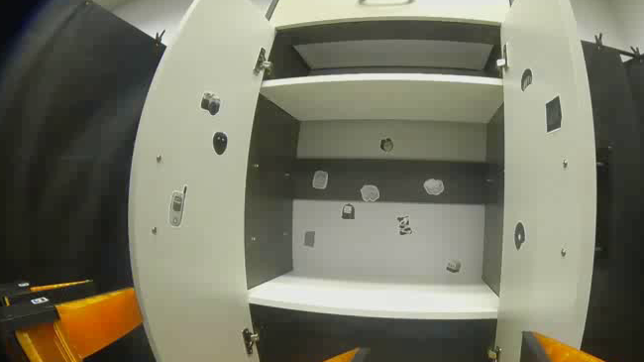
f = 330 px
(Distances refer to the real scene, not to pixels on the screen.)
> Checking: how far is the point at column 167, row 181 from the point at column 291, row 95?
15.7 inches.
> Of the two, the point at column 167, row 181 and the point at column 291, row 95, which one is farther back?
The point at column 291, row 95.
> What's the range from the camera to the point at column 472, row 39?
23.8 inches.
> What depth does the camera see the point at column 338, row 32 at?
26.3 inches.
> The point at column 452, row 151 or the point at column 261, row 305, farther from camera?
The point at column 452, row 151.
> What distance is there between the point at column 261, row 305 and the point at column 472, row 39?
31.9 inches.
